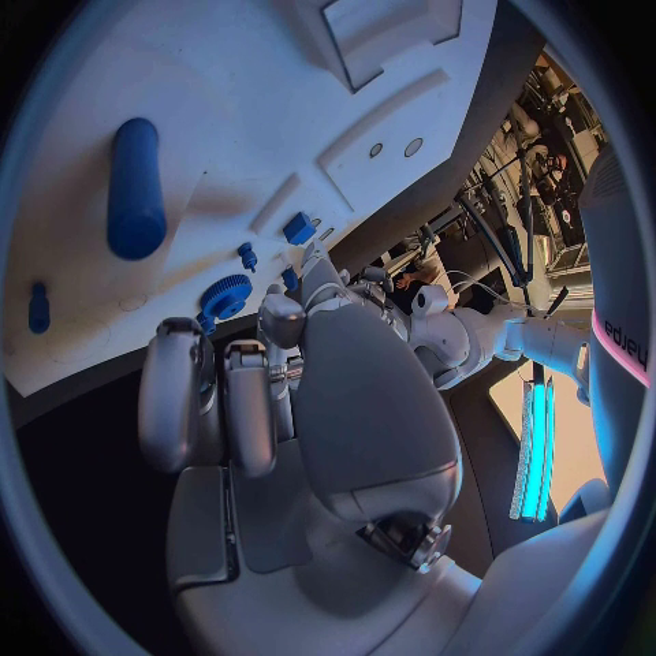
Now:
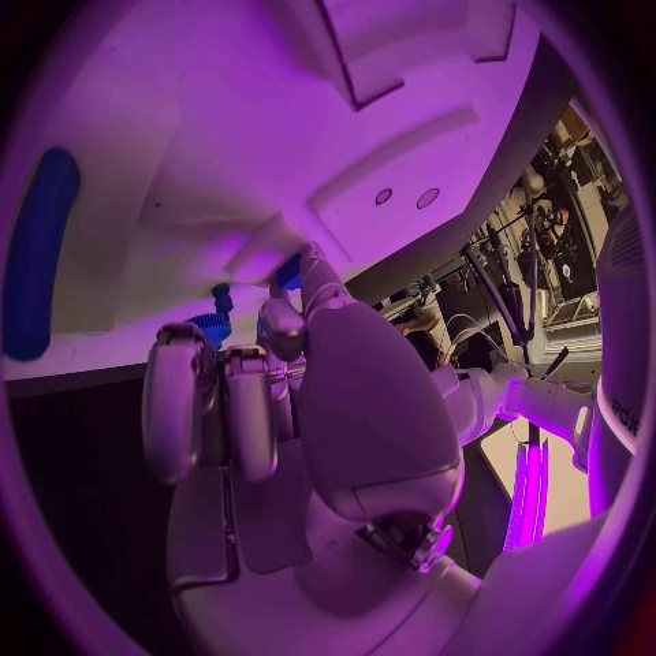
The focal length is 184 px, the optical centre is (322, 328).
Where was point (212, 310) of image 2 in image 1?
[238, 269]
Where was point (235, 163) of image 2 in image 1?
[263, 136]
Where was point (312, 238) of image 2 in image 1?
[319, 193]
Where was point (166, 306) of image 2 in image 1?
[197, 271]
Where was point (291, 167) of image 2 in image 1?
[303, 136]
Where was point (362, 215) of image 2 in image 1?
[360, 168]
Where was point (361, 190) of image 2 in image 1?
[357, 147]
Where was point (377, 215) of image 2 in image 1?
[372, 166]
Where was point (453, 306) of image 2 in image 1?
[453, 256]
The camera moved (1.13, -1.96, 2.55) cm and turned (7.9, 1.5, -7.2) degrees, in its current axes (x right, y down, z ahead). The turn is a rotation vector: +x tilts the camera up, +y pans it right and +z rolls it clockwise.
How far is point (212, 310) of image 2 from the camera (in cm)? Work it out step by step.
In image 1: (238, 269)
Lens distortion: too large to triangulate
Depth by eye: about 14.6 cm
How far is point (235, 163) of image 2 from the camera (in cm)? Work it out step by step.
In image 1: (263, 136)
Lens distortion: too large to triangulate
Depth by eye: about 5.7 cm
